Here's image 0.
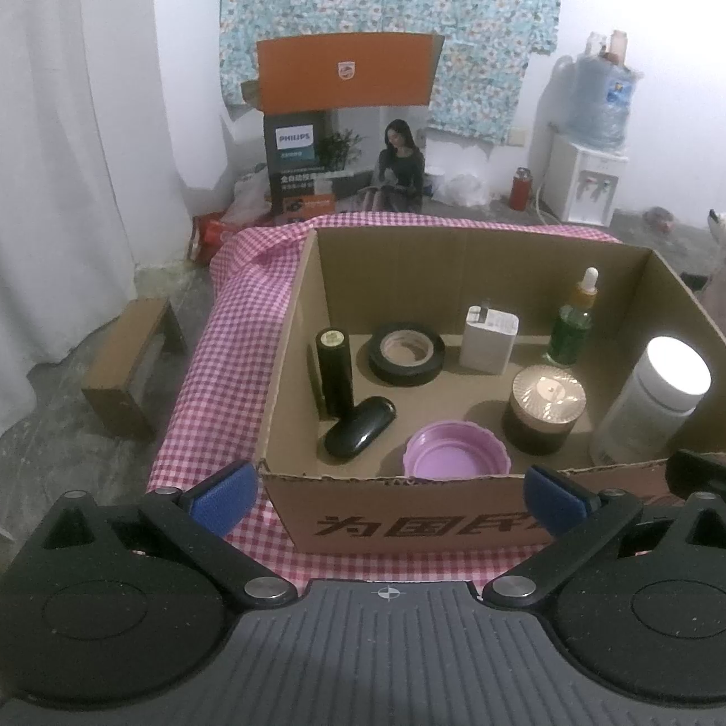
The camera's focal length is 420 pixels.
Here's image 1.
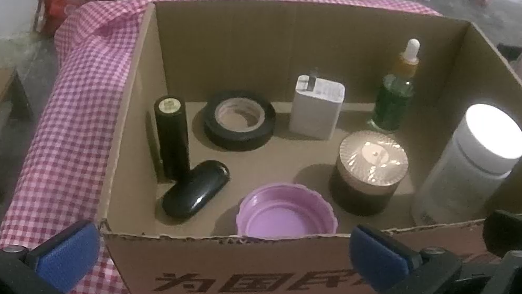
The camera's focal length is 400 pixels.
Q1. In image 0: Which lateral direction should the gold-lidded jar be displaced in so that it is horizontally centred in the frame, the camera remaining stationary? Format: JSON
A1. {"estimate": "left"}

